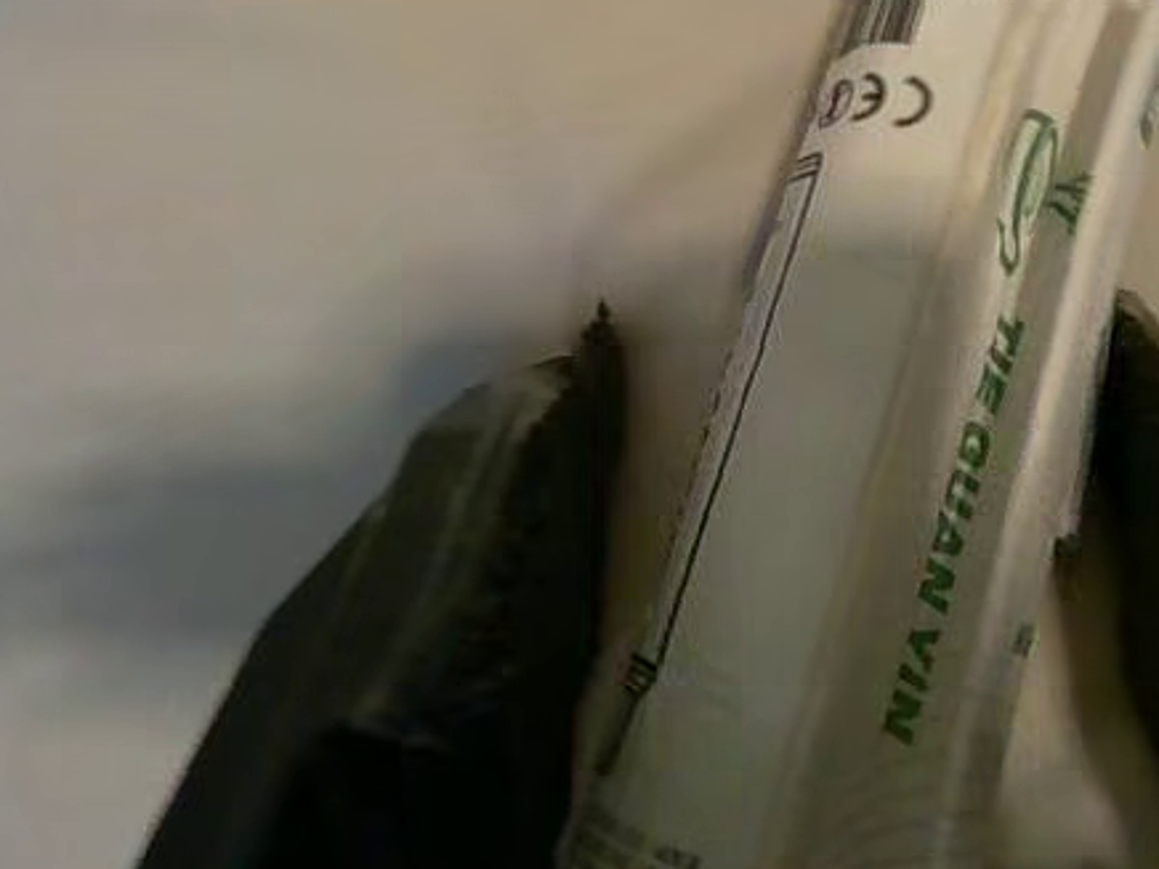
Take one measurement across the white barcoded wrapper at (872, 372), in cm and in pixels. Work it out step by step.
True span: about 2.9 cm
Edges: (738, 338), (1085, 427)
Span in pixels = sqrt((1085 - 738)^2 + (427 - 338)^2) = 358 px
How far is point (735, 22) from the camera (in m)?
0.12
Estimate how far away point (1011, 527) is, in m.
0.08
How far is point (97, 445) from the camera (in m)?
0.11
